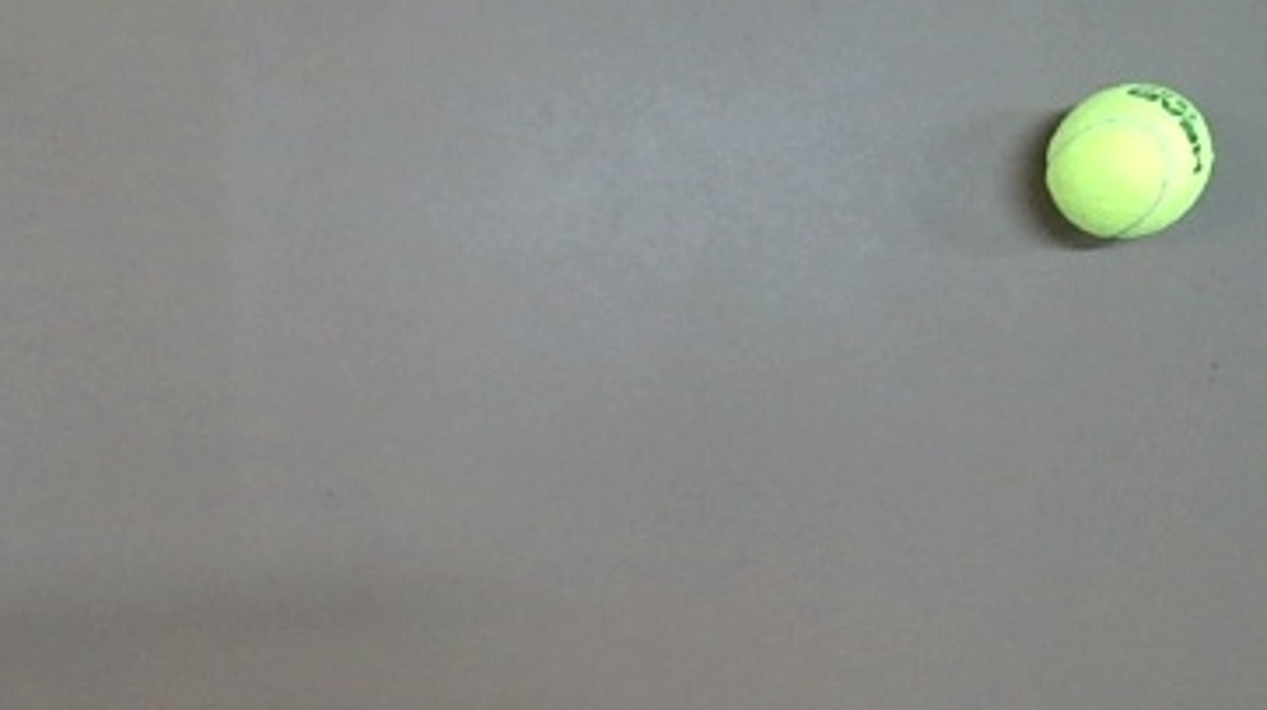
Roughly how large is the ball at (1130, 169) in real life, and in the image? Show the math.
Actual size ≈ 6.4 cm
Opposite edges: (1130, 85), (1130, 236)
Size in pixels = 236 - 85 = 151 px
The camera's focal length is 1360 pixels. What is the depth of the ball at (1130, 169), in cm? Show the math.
Distance from the camera = focal length * actual size / size in pixels = 1360 * 6.4 / 151 = 57.6 cm
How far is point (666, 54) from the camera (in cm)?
63.5
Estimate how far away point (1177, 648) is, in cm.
66.5
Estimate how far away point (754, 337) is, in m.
0.651
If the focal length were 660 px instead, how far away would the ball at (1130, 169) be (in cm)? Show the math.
Distance from the camera = focal length * actual size / size in pixels = 660 * 6.4 / 151 = 28.0 cm
